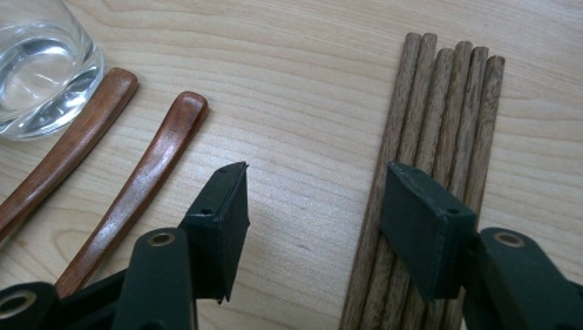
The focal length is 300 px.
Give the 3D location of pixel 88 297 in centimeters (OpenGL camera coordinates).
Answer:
(-3.9, -2.6, -5.8)

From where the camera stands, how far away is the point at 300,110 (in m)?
0.137

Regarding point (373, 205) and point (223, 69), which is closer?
point (373, 205)

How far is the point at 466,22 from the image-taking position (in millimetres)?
151

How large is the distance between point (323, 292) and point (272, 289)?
0.019 meters

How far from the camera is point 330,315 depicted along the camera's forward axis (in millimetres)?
105

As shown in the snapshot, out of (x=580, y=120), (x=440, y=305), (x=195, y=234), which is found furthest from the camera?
(x=580, y=120)

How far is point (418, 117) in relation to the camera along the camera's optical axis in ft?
0.410

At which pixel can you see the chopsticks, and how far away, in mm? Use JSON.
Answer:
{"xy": [446, 103], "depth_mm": 128}

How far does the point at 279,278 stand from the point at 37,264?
0.096m

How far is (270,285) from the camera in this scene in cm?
11.0

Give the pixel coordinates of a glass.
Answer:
(41, 68)

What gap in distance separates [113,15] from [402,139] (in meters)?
0.171

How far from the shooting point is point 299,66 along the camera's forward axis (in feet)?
0.482

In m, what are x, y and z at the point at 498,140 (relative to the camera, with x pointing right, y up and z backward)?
(0.088, 0.010, -0.126)

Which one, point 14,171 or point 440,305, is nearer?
point 440,305

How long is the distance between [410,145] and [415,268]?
0.059 metres

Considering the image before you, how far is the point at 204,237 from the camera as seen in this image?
0.217 feet

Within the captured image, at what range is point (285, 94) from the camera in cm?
14.1
